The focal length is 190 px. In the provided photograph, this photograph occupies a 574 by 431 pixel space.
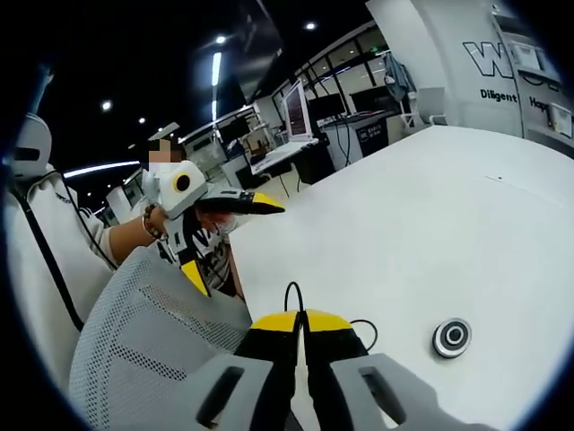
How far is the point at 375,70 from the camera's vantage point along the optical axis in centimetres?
232.6

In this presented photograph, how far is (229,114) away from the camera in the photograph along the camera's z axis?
15.142 feet

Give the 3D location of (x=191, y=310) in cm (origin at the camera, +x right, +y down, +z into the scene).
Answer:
(-12.8, 11.1, 19.2)

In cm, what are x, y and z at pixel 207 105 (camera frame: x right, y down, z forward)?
(-217.1, -286.1, 373.2)

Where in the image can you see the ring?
(291, 293)

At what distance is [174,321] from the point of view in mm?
157

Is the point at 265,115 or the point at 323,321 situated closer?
the point at 323,321

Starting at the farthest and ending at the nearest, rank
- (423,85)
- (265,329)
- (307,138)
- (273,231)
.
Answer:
(423,85) → (307,138) → (273,231) → (265,329)

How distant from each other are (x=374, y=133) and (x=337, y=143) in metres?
0.458

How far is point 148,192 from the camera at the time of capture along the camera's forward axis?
0.200m

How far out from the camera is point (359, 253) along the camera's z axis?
281 mm

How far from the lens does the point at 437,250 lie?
21.3 centimetres

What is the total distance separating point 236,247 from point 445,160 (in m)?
0.635

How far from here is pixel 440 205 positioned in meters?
0.281

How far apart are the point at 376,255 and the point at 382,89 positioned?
3126 millimetres

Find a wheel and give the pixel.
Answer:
[452,338]

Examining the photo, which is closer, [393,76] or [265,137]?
[393,76]

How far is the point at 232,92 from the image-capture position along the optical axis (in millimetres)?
3728

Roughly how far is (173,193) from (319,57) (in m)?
4.551
